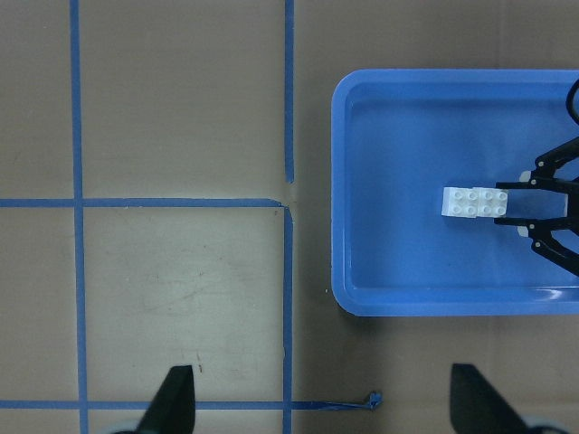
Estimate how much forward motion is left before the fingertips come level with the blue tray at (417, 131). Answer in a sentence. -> Along the gripper's pointing direction, the blue tray at (417, 131) lies ahead of the fingertips by 333 mm.
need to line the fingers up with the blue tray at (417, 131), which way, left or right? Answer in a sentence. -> The blue tray at (417, 131) is positioned to the gripper's right.
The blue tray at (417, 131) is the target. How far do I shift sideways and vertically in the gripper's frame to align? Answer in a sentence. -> The alignment correction needed for the blue tray at (417, 131) in the end effector's frame is 128 mm to the right and 120 mm up.
